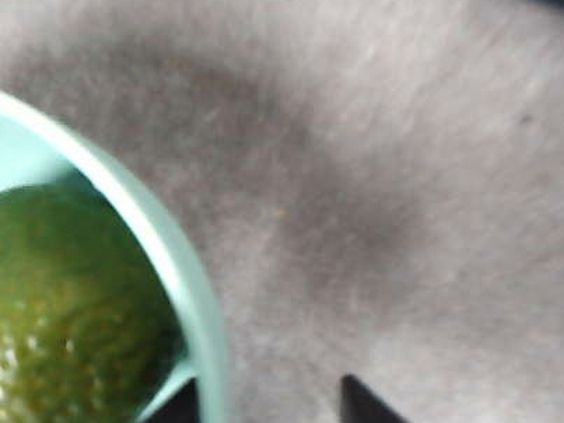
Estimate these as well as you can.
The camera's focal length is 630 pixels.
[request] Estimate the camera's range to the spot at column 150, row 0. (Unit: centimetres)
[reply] The spot at column 150, row 0 sits about 15.1 centimetres away.
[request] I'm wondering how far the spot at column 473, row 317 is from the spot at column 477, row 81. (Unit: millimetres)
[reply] Approximately 51 millimetres.
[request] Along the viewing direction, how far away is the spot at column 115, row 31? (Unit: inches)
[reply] 6.0 inches.
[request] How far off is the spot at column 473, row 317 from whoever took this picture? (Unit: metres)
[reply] Its depth is about 0.140 metres.
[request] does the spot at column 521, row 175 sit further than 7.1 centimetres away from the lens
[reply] yep
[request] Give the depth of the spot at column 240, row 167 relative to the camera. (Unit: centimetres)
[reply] Its depth is about 14.9 centimetres.
